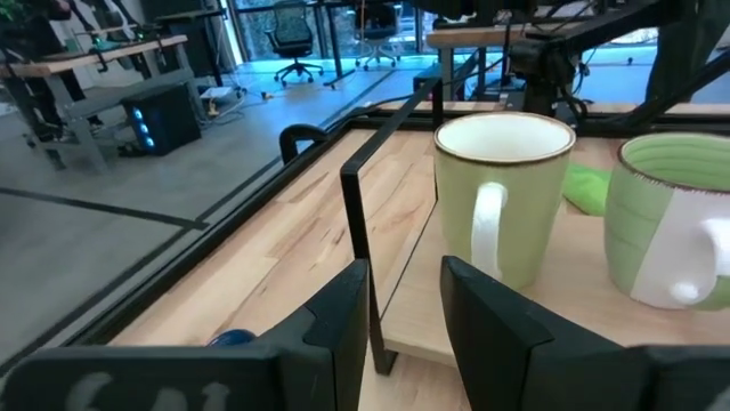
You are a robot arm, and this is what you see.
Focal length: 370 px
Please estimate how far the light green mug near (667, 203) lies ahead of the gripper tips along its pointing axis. 10.7 cm
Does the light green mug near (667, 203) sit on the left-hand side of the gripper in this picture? No
